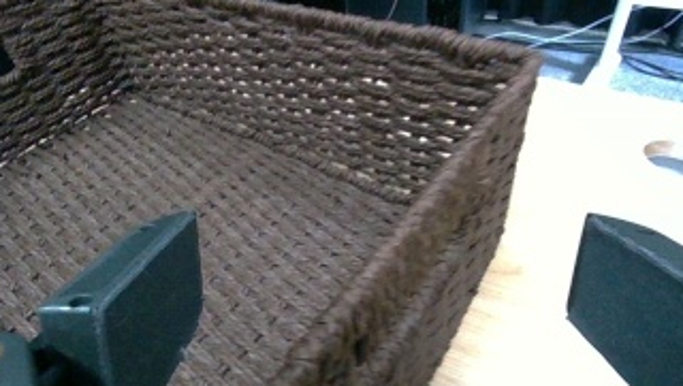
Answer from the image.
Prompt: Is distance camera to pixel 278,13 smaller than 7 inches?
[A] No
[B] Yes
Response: A

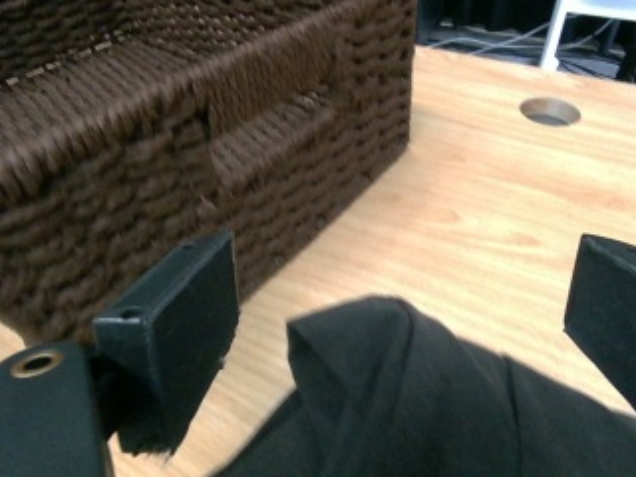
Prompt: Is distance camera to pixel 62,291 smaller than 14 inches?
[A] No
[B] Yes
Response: B

